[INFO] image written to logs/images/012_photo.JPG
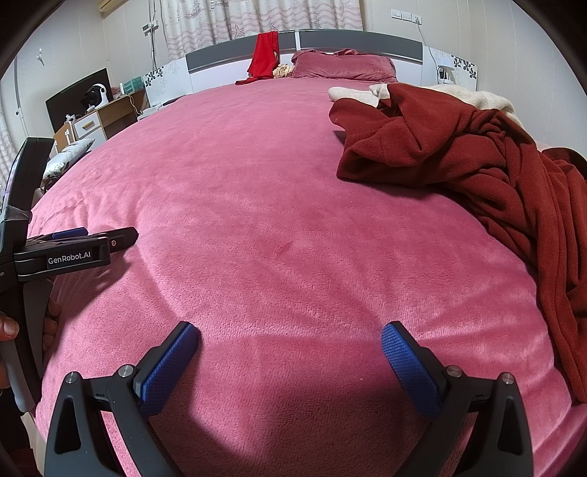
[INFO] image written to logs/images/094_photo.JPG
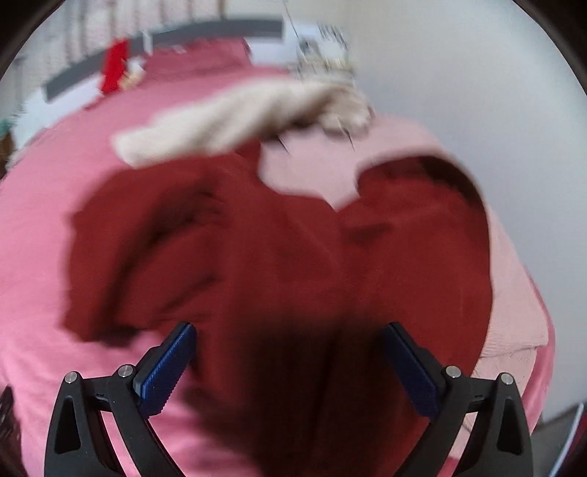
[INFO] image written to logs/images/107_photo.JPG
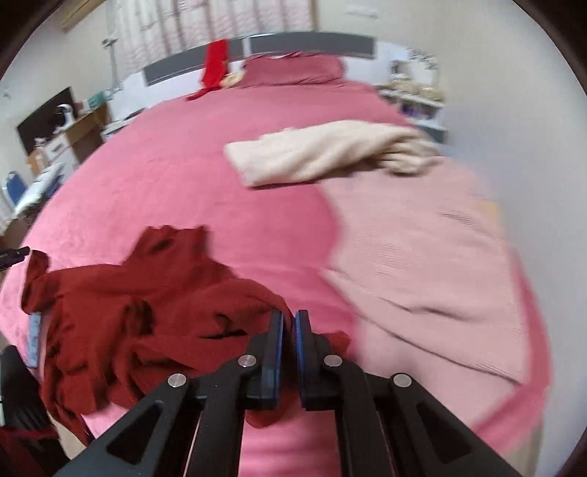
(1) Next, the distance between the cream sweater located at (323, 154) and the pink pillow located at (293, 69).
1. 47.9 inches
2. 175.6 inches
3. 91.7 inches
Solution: 1
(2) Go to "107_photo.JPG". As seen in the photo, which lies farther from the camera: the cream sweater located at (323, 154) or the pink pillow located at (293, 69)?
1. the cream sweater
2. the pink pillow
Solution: 2
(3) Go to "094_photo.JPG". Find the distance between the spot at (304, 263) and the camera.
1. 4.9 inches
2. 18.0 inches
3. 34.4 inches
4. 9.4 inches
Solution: 1
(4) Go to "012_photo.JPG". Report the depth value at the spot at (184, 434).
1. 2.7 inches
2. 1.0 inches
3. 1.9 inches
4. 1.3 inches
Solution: 1
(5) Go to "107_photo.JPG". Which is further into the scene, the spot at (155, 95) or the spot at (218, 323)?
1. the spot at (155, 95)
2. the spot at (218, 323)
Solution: 1
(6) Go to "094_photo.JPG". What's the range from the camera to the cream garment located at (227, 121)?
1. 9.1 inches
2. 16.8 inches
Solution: 1
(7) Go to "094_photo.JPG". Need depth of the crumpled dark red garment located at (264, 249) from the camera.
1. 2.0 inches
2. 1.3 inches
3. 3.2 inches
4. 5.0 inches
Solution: 4
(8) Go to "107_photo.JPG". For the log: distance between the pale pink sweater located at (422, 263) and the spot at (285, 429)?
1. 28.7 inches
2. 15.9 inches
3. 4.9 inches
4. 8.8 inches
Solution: 4
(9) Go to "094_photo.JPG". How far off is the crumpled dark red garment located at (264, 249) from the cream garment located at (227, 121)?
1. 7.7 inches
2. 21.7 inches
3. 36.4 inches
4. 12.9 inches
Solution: 1
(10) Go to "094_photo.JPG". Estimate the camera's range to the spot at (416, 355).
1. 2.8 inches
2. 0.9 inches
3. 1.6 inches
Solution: 1
